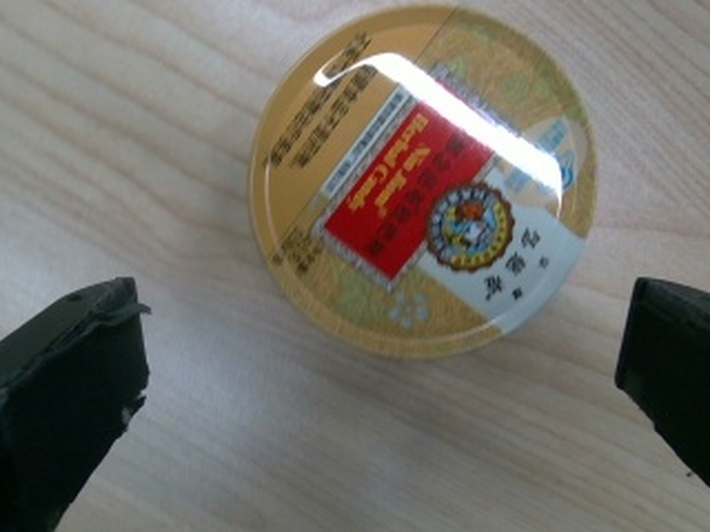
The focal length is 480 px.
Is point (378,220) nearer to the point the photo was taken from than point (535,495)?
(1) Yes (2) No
(1)

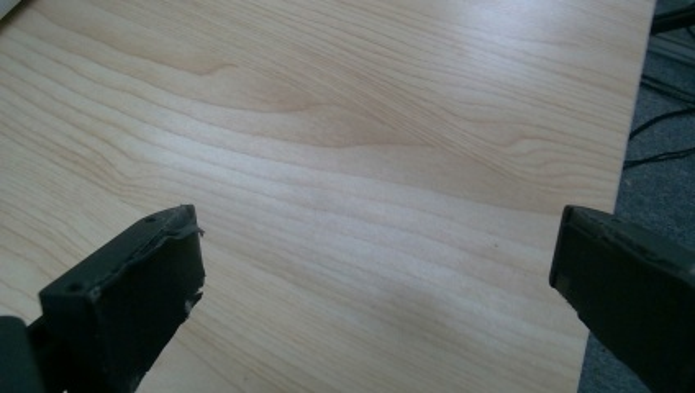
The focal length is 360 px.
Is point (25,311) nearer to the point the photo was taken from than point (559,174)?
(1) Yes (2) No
(1)

